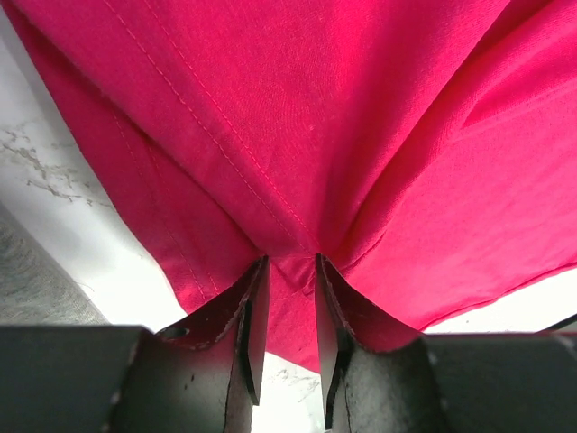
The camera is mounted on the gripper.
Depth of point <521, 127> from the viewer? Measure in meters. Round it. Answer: Around 0.16 meters.
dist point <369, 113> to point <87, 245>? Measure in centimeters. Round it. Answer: Around 11 centimeters.
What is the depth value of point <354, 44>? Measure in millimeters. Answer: Around 102 millimeters.
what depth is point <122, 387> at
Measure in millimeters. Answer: Around 33 millimeters.
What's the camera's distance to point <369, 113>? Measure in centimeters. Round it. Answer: Around 11 centimeters.
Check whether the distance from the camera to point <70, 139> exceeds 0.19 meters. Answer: No.
